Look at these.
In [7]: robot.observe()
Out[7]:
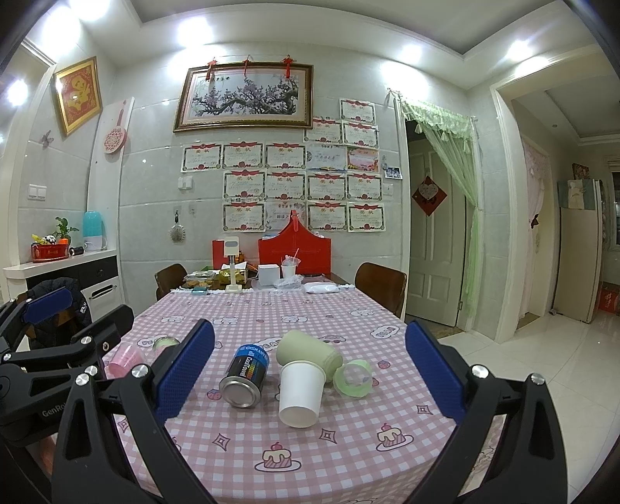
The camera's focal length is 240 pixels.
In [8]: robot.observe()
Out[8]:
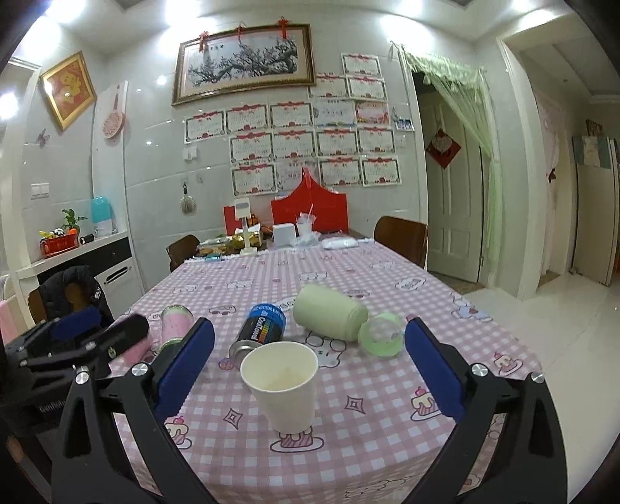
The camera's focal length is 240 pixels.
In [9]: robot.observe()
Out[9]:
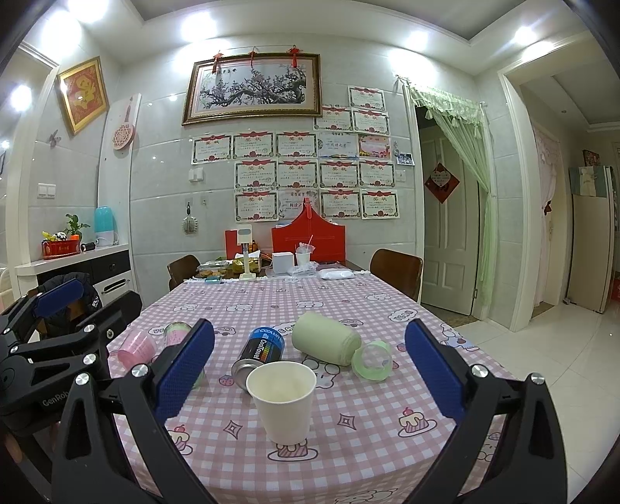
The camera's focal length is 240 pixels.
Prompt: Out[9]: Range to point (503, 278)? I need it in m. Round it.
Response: 1.68 metres

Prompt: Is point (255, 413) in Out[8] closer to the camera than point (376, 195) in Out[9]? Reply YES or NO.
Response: YES

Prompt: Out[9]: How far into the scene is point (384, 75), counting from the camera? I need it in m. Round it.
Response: 1.44 metres

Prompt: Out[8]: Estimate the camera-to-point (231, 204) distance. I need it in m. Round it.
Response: 1.43 metres

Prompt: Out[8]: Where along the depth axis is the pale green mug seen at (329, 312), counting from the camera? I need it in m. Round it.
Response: 0.35 metres

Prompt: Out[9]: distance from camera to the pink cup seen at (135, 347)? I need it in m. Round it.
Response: 0.32 metres

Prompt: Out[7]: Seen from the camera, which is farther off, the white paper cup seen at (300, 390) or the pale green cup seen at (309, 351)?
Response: The pale green cup

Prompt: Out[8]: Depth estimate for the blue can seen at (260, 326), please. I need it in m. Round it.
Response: 0.32 metres

